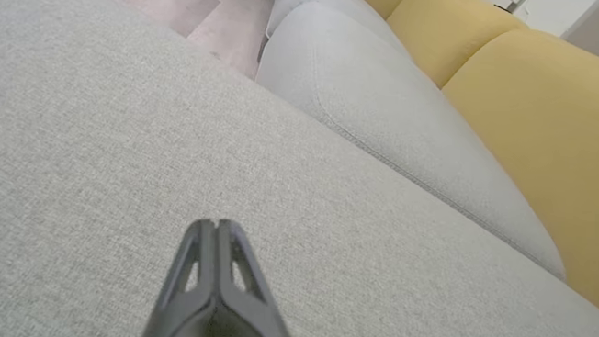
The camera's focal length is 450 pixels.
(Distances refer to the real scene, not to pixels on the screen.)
Please give distance of point (598, 237) from point (360, 308). No need to be exact. Write numbers in words.
Answer: eighty centimetres
is the camera less than 8 centimetres away from point (55, 308)
Write 1 for yes and 0 for no.
Answer: 0
Point (544, 37) vs point (598, 237): is the first one farther from the camera? Write 1 for yes and 0 for no.
Answer: 1
Is distance camera to point (56, 33) smaller than 12 centimetres? Write 1 for yes and 0 for no.
Answer: 0
Is point (360, 308) less than 40 centimetres out from the lens? Write 1 for yes and 0 for no.
Answer: 1
Tell me how far into the scene point (459, 27) sits, measured from the camera. No need to be exact. Write numbers in words.
Answer: one hundred ninety-two centimetres
Would you say point (371, 28) lies more than 100 centimetres from where the camera is? Write 1 for yes and 0 for no.
Answer: 1
How far apart, point to point, are point (56, 33) and point (371, 28)? No need to be exact. Write numbers in words.
Answer: one hundred sixty-one centimetres
